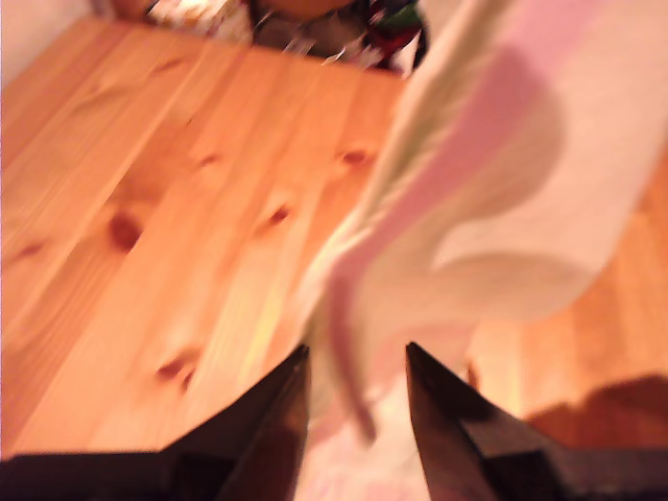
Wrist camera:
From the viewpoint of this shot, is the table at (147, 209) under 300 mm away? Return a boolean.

False

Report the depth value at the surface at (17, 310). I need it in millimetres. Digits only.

371

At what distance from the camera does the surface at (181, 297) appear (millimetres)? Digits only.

389

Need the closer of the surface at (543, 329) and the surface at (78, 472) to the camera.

surface at (78, 472)

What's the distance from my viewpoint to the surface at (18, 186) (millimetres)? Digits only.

446

